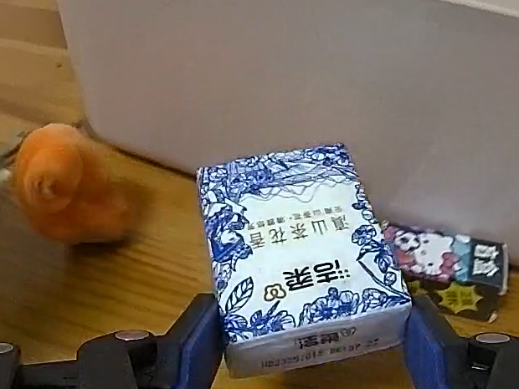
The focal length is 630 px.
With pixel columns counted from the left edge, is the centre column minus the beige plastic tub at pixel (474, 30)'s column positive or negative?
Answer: negative
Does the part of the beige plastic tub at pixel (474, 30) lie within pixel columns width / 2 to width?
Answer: yes
